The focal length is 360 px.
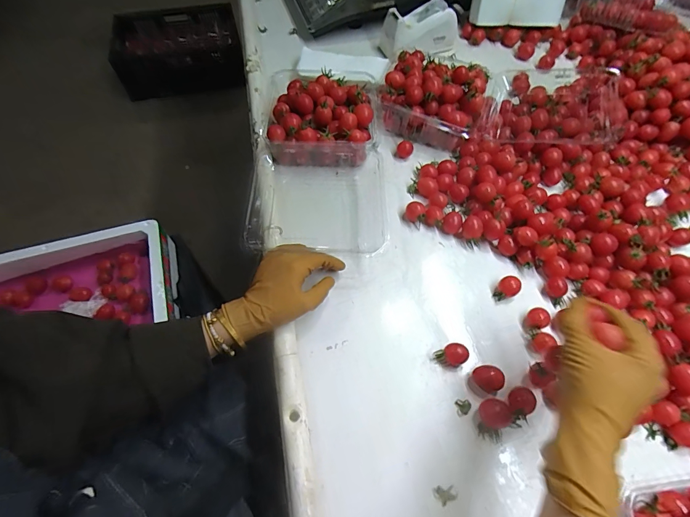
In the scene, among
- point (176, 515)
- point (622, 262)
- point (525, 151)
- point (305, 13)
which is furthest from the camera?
point (305, 13)

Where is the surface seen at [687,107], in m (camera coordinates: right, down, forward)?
(0.532, -0.235, 0.552)

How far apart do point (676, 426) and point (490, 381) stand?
0.196 metres

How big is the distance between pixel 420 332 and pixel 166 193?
159.1cm

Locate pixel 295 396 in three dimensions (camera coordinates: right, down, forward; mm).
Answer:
(-51, 142, 367)

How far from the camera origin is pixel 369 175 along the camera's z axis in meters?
0.511

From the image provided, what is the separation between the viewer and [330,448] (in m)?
0.368

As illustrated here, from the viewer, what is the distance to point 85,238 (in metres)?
0.629

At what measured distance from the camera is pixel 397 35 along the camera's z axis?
63.7 cm

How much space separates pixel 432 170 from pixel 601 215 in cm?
22.5

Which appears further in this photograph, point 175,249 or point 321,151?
point 175,249

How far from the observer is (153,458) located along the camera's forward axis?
38.6 cm

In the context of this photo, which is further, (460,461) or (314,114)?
(314,114)

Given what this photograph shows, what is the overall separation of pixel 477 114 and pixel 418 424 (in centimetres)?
44.2

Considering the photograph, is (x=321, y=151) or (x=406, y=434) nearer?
(x=406, y=434)

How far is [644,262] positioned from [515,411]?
256mm

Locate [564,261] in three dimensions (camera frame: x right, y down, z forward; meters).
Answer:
(0.280, 0.004, 0.452)

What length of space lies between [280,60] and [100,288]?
54.9cm

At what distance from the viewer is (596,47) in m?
0.682

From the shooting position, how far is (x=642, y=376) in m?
0.257

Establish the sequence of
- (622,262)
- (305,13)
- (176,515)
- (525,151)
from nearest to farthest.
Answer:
(176,515)
(622,262)
(525,151)
(305,13)

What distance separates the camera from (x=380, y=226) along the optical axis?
0.497 meters

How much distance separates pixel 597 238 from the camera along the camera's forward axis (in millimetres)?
449
